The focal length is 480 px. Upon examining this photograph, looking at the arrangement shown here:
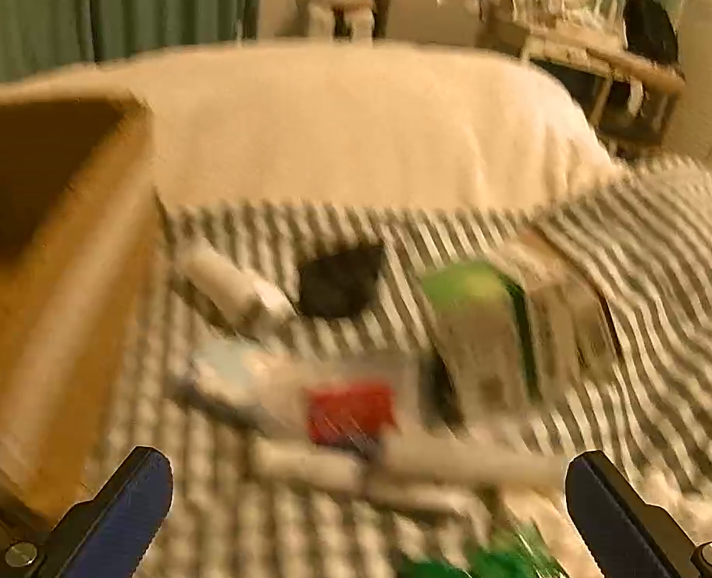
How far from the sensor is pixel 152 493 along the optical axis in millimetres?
89

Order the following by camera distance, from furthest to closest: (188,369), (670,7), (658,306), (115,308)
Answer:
(670,7) > (658,306) > (188,369) > (115,308)

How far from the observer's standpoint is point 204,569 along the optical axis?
0.184m

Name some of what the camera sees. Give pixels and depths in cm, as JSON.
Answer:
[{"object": "black pouch", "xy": [340, 278], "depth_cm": 34.9}, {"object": "white bottle", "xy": [231, 282], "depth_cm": 33.5}, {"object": "open carton", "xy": [20, 329], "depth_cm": 15.6}]

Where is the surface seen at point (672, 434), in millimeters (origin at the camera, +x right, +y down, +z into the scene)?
(212, 95, 261)

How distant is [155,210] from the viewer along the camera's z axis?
343 mm

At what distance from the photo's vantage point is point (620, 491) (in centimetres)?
7.6

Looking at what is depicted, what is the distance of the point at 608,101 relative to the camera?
1961mm

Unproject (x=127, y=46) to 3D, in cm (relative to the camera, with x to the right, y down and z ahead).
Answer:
(-111.4, -119.7, 195.1)

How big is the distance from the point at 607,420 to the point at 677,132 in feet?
8.642

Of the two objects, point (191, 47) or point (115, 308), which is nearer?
point (115, 308)

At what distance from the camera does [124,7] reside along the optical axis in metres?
1.820

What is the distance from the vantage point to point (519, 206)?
508mm

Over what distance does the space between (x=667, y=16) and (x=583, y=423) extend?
276.9 centimetres

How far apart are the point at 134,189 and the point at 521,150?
460 mm

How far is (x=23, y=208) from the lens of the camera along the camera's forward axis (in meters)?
0.334

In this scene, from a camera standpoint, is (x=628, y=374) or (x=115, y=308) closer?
(x=115, y=308)

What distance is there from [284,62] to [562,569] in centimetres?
60.6
